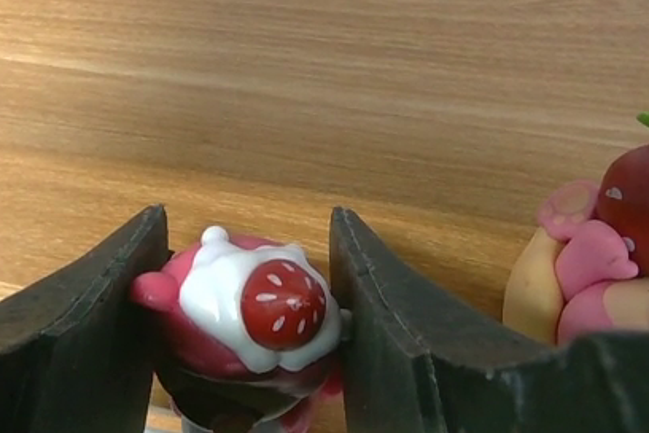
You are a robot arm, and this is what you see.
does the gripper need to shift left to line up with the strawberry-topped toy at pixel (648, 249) No.
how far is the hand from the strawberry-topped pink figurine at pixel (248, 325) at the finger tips Around 45 mm.
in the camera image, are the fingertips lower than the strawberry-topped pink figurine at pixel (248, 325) No.
